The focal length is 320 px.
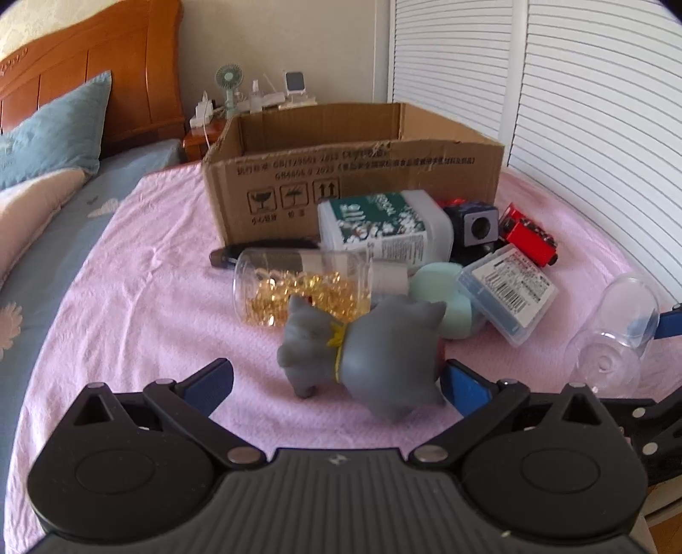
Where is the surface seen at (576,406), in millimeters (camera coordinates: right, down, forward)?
(73, 37, 72)

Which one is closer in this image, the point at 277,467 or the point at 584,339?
the point at 277,467

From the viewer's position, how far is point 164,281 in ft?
0.73

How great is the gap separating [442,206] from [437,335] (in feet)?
0.47

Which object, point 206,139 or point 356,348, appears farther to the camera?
point 206,139

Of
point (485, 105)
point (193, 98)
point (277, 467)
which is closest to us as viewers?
point (277, 467)

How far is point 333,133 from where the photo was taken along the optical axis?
16.95 inches

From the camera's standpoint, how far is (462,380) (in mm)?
114

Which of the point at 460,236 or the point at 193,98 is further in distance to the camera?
the point at 193,98

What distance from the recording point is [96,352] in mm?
170

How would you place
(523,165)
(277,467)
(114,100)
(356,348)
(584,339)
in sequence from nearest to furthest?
(277,467) < (356,348) < (584,339) < (523,165) < (114,100)

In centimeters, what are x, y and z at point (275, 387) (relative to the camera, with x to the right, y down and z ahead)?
(-3.2, 5.3, 15.9)

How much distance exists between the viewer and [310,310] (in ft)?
0.46

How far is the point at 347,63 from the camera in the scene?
1.10 m

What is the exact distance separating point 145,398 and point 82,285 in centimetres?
22.7

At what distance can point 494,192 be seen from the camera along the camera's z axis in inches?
10.42

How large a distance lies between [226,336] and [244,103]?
1088mm

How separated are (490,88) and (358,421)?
837 mm

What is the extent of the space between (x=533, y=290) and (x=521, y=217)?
71 millimetres

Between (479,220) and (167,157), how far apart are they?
0.85 meters

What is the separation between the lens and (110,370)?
161 mm

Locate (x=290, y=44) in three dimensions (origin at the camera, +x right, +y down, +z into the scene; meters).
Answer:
(-0.187, -0.959, 0.988)

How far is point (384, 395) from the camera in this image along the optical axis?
0.12 meters
